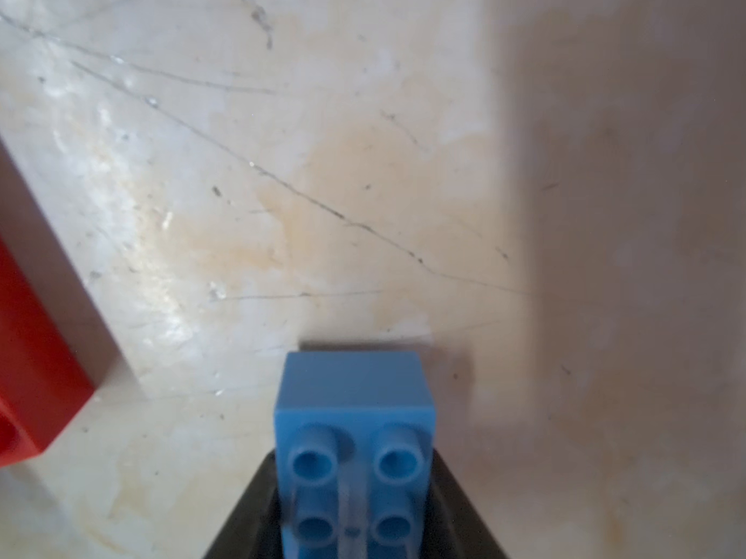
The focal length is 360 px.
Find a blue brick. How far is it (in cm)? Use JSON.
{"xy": [353, 405], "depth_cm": 7.1}
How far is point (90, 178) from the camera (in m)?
0.076
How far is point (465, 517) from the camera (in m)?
0.070
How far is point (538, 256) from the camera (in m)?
0.088
